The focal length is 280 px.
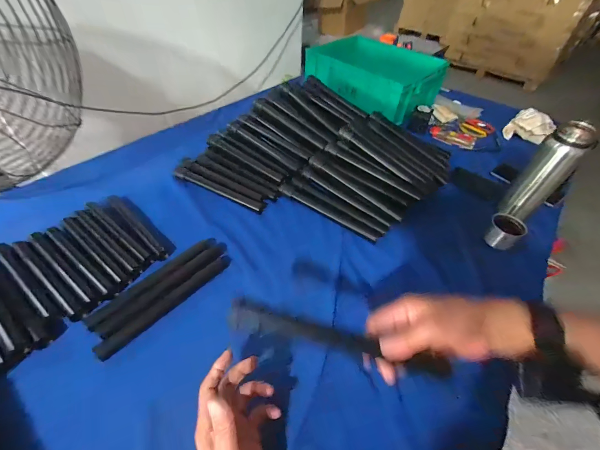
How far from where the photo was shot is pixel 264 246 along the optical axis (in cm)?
56.1

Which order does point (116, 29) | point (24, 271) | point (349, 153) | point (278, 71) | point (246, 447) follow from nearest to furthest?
1. point (246, 447)
2. point (24, 271)
3. point (349, 153)
4. point (116, 29)
5. point (278, 71)

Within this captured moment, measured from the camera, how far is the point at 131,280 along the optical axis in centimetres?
49.0

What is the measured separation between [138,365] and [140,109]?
0.895m

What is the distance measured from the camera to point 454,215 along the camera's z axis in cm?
62.5

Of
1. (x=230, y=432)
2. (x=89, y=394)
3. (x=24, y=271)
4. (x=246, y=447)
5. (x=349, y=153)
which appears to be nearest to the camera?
(x=230, y=432)

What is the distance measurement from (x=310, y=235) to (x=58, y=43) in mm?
645

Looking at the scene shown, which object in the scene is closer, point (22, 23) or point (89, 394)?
point (89, 394)

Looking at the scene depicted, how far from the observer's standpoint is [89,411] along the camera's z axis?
36.2cm

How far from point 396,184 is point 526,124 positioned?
627mm

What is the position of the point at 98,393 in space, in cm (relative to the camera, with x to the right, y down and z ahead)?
(-27.6, 23.0, 37.8)

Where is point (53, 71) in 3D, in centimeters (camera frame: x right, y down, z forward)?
(-50.5, -31.3, 56.4)

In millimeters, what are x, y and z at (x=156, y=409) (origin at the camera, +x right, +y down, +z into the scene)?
(-205, 263, 394)

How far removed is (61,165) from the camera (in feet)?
2.618

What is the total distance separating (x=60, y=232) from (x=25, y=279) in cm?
11.0

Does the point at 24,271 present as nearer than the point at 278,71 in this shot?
Yes

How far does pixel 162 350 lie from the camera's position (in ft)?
1.430

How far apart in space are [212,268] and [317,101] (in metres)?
0.562

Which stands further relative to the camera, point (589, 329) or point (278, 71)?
point (278, 71)

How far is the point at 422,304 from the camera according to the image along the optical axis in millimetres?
311

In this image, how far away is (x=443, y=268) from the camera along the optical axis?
0.555 metres

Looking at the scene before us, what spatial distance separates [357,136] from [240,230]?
0.377 metres

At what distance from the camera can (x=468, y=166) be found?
2.648 feet
